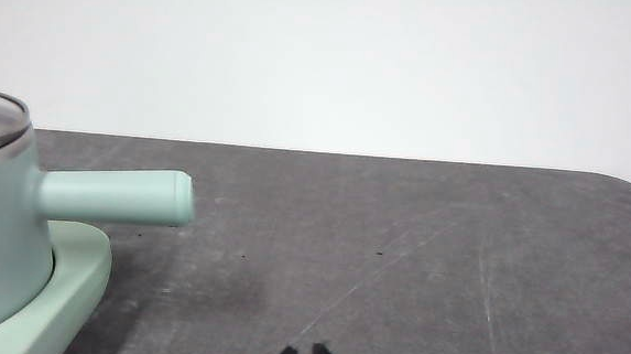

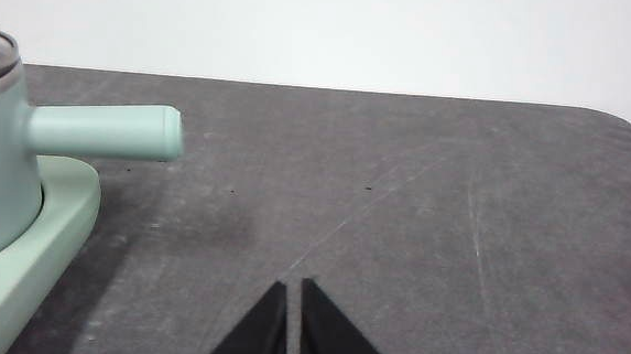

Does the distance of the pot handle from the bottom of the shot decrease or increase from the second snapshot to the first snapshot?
decrease
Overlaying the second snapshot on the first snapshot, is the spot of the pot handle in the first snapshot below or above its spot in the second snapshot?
below
